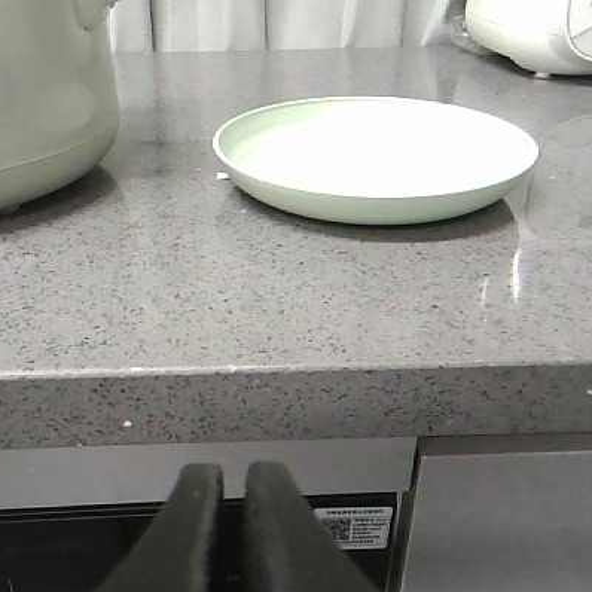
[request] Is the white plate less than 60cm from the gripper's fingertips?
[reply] Yes
